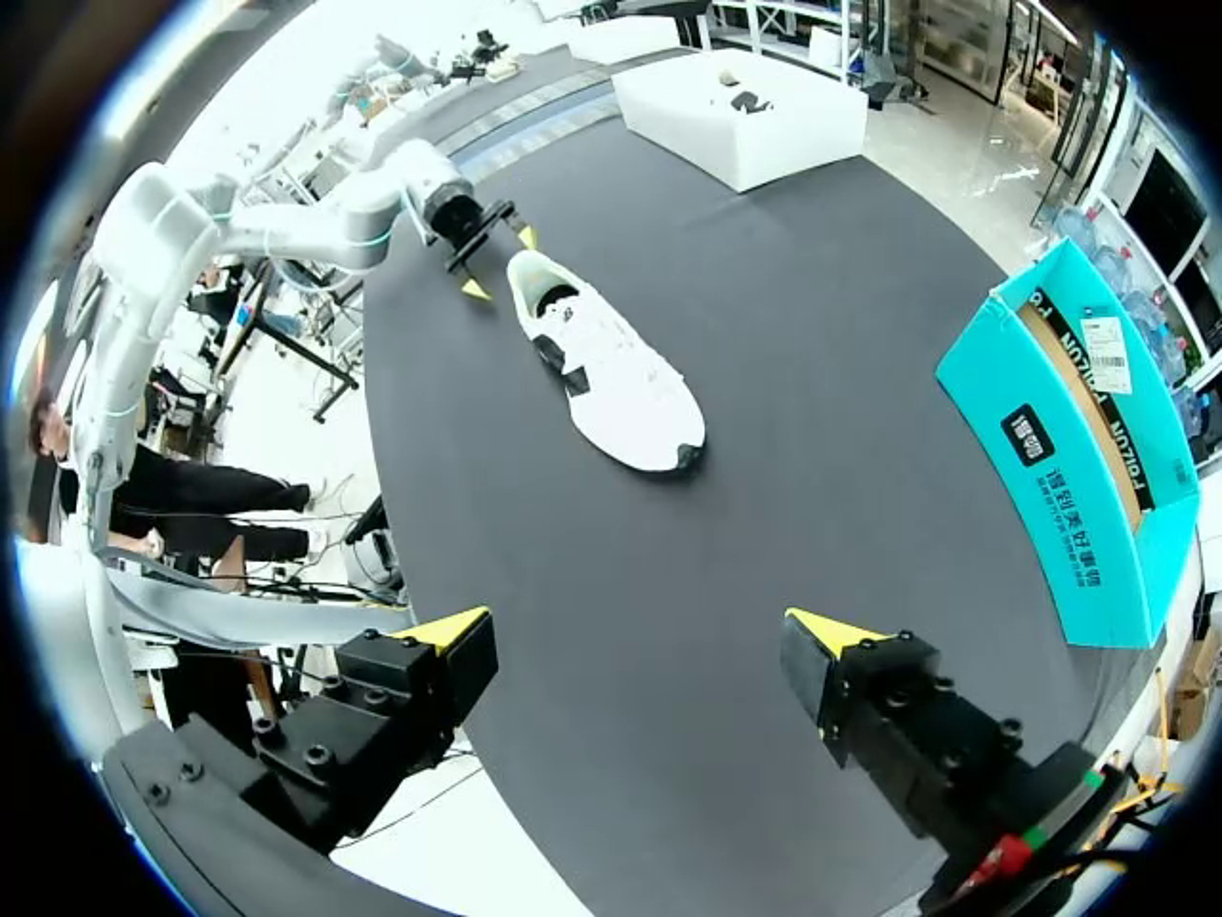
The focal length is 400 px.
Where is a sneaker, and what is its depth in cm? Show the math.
Location: (634, 409)
Endpoints: (567, 397), (633, 330)
Size in the image = sqrt((633 - 567)**2 + (397 - 330)**2) = 94 px
Real size ~ 9.7 cm
Distance from the camera = focal length * real size / size in the image = 400 * 9.7 / 94 = 41.3 cm
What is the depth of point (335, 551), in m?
1.442
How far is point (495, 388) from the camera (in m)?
0.484
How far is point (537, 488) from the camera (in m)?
0.432
